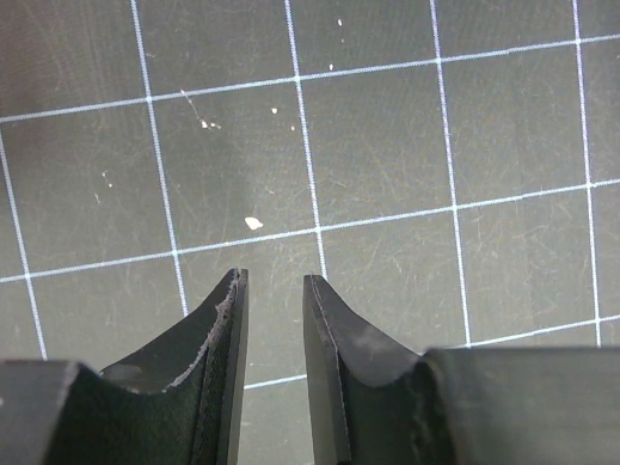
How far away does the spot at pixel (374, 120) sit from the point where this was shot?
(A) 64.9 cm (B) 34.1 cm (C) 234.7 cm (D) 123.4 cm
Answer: B
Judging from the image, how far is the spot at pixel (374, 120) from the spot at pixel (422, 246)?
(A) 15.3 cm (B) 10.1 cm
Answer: B
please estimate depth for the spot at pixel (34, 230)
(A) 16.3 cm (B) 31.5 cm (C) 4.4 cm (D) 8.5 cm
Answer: B
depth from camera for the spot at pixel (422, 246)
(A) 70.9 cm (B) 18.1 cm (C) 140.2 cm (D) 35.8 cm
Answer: D
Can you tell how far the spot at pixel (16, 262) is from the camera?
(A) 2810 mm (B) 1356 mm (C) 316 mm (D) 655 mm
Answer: C
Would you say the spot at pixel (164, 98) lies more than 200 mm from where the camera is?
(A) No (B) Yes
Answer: B
